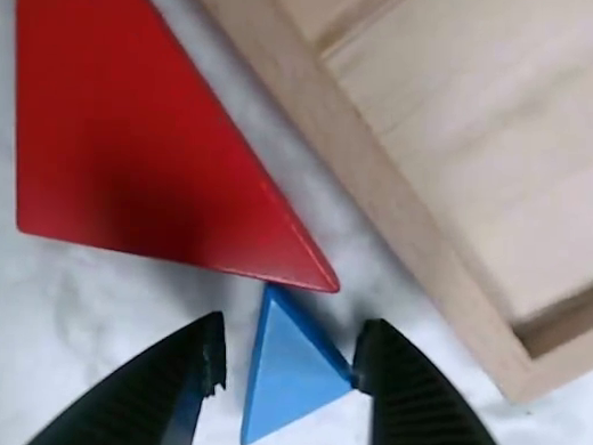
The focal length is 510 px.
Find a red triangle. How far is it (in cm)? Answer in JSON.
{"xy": [133, 162], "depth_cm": 9.9}
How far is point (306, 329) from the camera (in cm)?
11.3
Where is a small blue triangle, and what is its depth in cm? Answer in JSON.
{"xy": [299, 371], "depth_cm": 11.7}
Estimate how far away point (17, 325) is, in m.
0.125
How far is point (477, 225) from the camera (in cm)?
10.7
